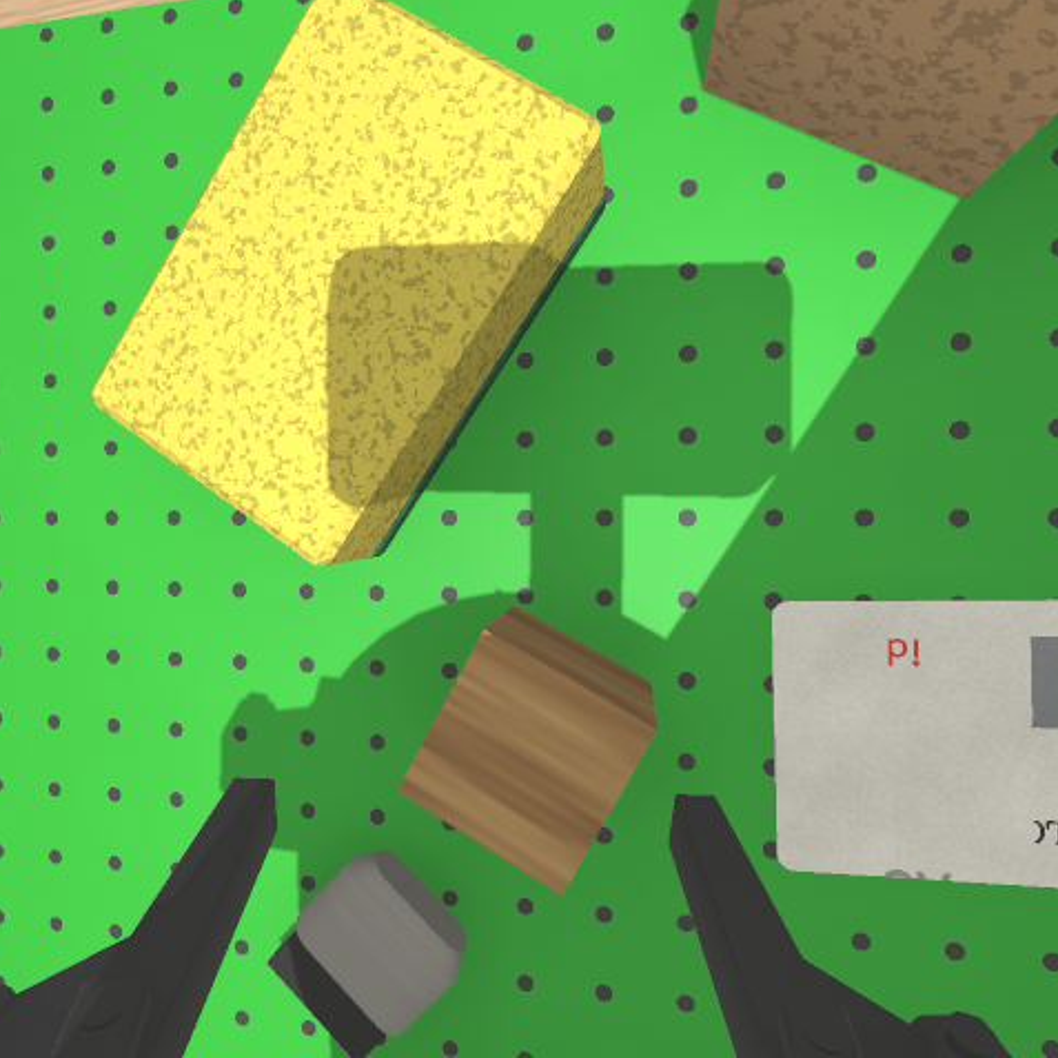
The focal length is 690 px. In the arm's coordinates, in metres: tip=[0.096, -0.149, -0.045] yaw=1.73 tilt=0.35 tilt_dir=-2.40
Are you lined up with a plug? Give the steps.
Plug: pixel (371, 952)
Spot straight below the gripper: (486, 789)
Offset right in the picture ≈ -0.027 m
Offset up in the picture ≈ -0.045 m
Picture right, in the arm's axes = (cos(yaw), sin(yaw)) = (cos(1.73), sin(1.73)) = (-0.159, 0.987)
Picture up, in the arm's axes = (-sin(yaw), cos(yaw)) = (-0.987, -0.159)
Move = offset right × picture right + offset up × picture up = -0.027 × (-0.159, 0.987) + (-0.045) × (-0.987, -0.159) = (0.049, -0.019) m
Goal = tip + move = (0.096, -0.149) + (0.049, -0.019) = (0.145, -0.168) m
Length of the move = √(0.049² + (-0.019)²) = 0.053 m
Lined up (within 0.02 m)? 0.053 ≥ 0.02, so no
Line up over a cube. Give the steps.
Cube: pixel (533, 746)
Spot straight below the gripper: (486, 789)
Offset right in the picture ≈ 0.008 m
Offset up in the picture ≈ 0.009 m
Picture right, in the arm's axes = (cos(yaw), sin(yaw)) = (cos(1.73), sin(1.73)) = (-0.159, 0.987)
Picture up, in the arm's axes = (-sin(yaw), cos(yaw)) = (-0.987, -0.159)
Move = offset right × picture right + offset up × picture up = 0.008 × (-0.159, 0.987) + 0.009 × (-0.987, -0.159) = (-0.010, 0.006) m
Goal = tip + move = (0.096, -0.149) + (-0.010, 0.006) = (0.086, -0.143) m
Length of the move = √((-0.010)² + 0.006²) = 0.012 m
Lined up before the move (within 0.02 m)? 0.012 < 0.02, so yes
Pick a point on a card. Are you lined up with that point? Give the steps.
Card: pixel (992, 741)
Spot straight below the gripper: (486, 789)
Offset right in the picture ≈ 0.092 m
Offset up in the picture ≈ 0.007 m
Picture right, in the arm's axes = (cos(yaw), sin(yaw)) = (cos(1.73), sin(1.73)) = (-0.159, 0.987)
Picture up, in the arm's axes = (-sin(yaw), cos(yaw)) = (-0.987, -0.159)
Move = offset right × picture right + offset up × picture up = 0.092 × (-0.159, 0.987) + 0.007 × (-0.987, -0.159) = (-0.022, 0.090) m
Goal = tip + move = (0.096, -0.149) + (-0.022, 0.090) = (0.074, -0.059) m
Length of the move = √((-0.022)² + 0.090²) = 0.093 m
Lined up (within 0.02 m)? 0.093 ≥ 0.02, so no
